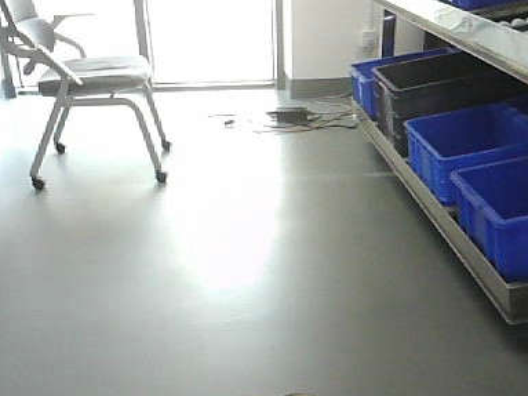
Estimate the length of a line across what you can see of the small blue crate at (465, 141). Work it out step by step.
True span ~ 35.1 cm
Opposite edges: (415, 171), (514, 113)
Apparent span = sqrt((514 - 415)**2 + (171 - 113)**2) = 115 px
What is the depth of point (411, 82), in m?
2.611
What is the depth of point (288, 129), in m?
3.561
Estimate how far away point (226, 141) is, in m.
3.404
